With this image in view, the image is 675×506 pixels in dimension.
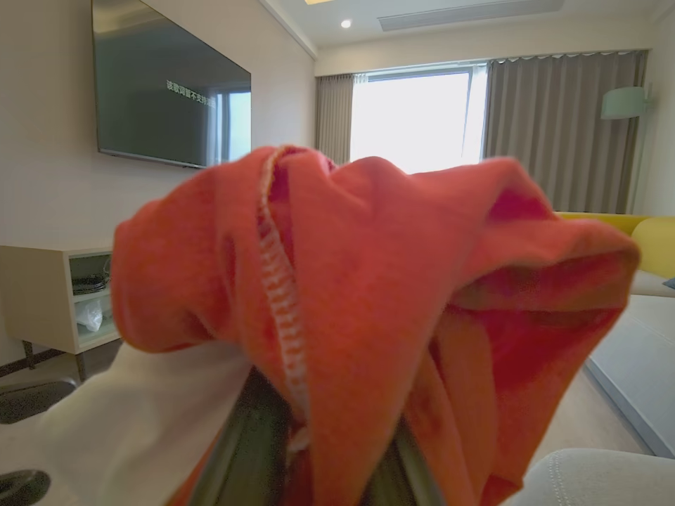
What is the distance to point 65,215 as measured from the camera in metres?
1.394

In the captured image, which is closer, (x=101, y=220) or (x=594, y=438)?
(x=594, y=438)

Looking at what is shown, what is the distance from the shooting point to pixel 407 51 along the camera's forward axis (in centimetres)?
340.4

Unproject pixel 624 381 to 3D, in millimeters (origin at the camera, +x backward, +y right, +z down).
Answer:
(-1114, 885, 398)

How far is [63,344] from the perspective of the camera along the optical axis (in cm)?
111.7

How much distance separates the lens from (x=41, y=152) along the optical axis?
1292mm

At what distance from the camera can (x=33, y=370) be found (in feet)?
4.119

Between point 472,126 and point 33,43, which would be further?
point 472,126

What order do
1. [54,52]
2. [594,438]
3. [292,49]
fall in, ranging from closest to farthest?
[594,438]
[54,52]
[292,49]

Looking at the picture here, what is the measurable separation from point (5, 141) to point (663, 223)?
10.484 ft

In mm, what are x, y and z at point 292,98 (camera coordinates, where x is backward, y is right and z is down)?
(-3265, -427, -1456)

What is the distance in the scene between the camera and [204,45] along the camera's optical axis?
1982 millimetres

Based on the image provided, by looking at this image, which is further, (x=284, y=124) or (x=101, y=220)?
(x=284, y=124)

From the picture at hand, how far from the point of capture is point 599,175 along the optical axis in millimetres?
3177

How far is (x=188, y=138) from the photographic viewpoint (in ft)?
6.230

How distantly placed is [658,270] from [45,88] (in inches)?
121.42

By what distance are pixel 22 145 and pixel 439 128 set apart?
332.5cm

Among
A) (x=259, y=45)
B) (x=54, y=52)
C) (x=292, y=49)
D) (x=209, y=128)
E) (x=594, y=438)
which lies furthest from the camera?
(x=292, y=49)

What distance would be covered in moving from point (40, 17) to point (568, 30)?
145.90 inches

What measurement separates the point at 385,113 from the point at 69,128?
2.981 m

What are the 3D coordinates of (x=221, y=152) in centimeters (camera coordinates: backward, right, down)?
(-217.0, -73.1, -63.2)

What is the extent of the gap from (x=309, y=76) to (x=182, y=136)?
2157 millimetres

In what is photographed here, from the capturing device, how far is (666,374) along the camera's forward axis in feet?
3.013
